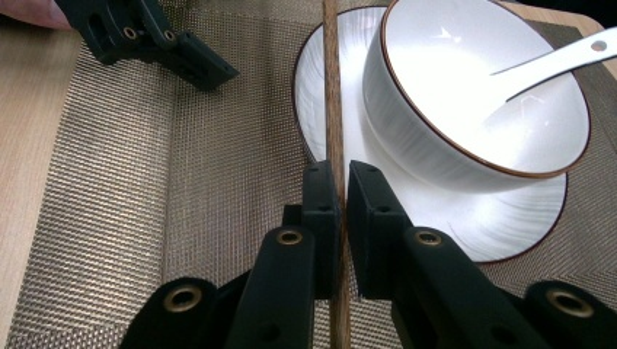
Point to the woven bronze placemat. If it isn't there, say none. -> x=147, y=191
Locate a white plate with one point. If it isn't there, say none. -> x=501, y=218
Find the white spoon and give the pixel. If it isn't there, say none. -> x=553, y=61
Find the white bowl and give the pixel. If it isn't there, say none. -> x=467, y=109
